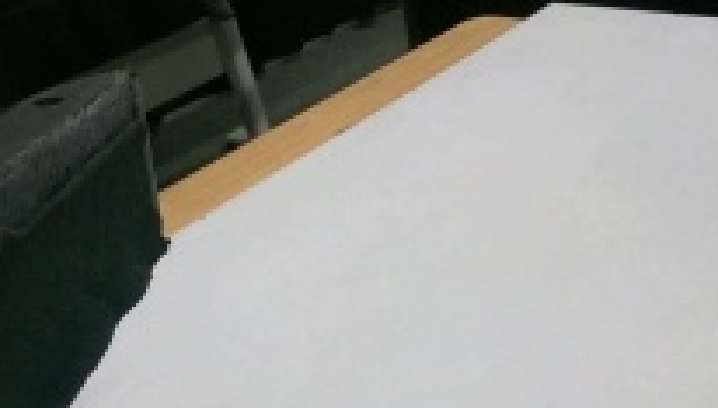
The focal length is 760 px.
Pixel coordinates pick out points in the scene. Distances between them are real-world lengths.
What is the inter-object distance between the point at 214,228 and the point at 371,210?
0.099 metres

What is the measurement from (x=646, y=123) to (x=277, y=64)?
7.211 ft

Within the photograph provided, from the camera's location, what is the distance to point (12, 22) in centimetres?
196.0

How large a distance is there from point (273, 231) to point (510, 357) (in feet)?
0.602

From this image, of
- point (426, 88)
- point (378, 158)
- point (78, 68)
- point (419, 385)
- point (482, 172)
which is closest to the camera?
point (419, 385)

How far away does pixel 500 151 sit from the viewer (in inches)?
18.86

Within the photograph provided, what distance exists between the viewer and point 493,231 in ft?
1.343

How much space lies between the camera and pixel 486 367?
32.9 centimetres

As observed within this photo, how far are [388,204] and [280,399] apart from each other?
0.495 feet

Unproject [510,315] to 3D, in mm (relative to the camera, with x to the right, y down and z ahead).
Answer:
(71, 51, 351)

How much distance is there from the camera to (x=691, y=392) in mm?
289

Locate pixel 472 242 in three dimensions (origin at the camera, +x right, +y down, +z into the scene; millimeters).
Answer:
(62, 20, 406)

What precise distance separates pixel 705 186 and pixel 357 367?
0.212 m

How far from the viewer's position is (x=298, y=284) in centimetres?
41.2

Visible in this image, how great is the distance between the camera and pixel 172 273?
44.9 cm

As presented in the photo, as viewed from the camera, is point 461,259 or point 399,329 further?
point 461,259

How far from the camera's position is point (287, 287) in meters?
0.412

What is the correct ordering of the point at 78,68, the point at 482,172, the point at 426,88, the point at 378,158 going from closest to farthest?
the point at 482,172
the point at 378,158
the point at 426,88
the point at 78,68

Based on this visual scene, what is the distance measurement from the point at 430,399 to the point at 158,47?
5.570ft

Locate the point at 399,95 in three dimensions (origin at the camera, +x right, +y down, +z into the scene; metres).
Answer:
(0.035, -0.091, 0.635)

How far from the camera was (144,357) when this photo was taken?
15.42 inches

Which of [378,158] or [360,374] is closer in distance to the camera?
[360,374]

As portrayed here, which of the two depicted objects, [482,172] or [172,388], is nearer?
[172,388]
